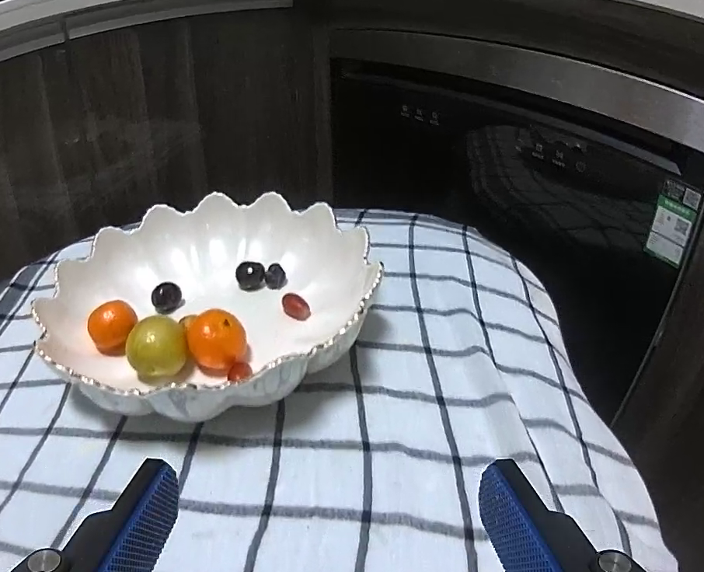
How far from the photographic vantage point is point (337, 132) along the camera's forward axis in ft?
2.59

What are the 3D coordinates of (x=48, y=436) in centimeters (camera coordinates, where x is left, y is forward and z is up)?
(22.9, 29.5, -10.9)

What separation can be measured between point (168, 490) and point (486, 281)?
0.40 m

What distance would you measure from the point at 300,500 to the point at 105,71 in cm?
59.8

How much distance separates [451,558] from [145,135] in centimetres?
65.6

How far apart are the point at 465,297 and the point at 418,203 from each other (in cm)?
30.7

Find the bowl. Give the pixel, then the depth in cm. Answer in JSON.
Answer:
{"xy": [322, 294], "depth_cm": 42.7}

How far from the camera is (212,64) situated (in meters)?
0.65

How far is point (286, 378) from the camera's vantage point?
0.934 feet

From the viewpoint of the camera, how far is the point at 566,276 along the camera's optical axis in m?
0.55

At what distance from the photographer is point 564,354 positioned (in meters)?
0.39

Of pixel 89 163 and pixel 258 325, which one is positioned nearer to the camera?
pixel 258 325

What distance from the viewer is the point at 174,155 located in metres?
0.68

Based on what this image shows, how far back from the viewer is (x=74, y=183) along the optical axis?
0.59 metres

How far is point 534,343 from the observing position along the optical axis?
15.04 inches

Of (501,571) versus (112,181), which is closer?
(501,571)

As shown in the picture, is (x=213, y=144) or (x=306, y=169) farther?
(x=306, y=169)

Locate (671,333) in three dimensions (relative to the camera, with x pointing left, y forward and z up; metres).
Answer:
(-0.358, 0.446, -0.043)
